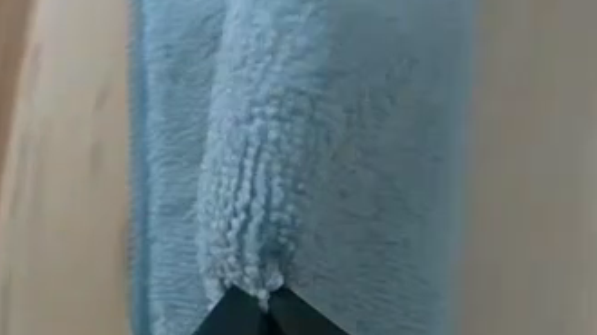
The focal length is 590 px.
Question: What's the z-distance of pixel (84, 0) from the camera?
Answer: 16.2 centimeters.

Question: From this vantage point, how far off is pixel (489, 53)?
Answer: 17.4 centimeters.

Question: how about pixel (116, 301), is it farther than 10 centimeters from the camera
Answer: Yes.

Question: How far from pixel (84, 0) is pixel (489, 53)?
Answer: 11.4 centimeters.

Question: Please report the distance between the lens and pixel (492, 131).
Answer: 17.1 centimeters.

